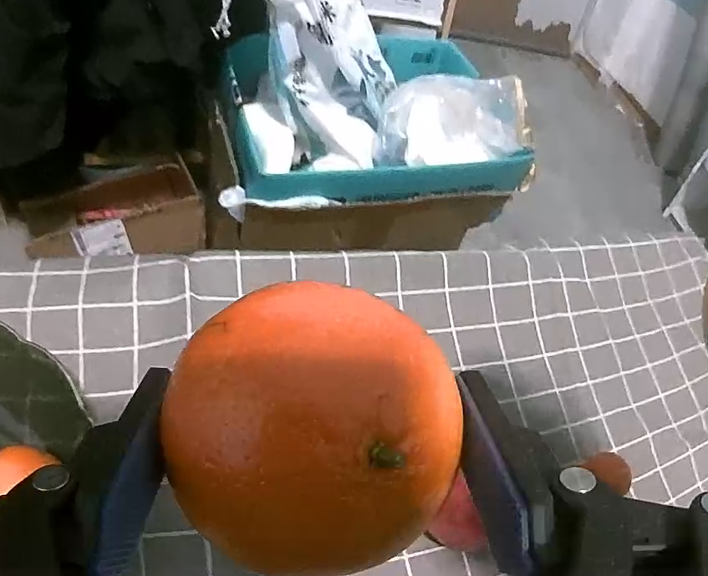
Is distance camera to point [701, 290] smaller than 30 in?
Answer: Yes
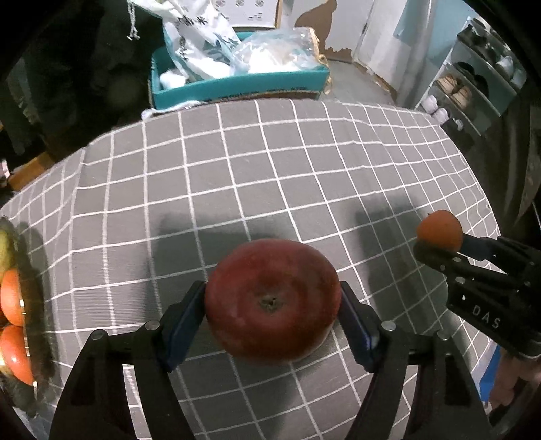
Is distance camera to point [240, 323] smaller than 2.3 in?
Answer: No
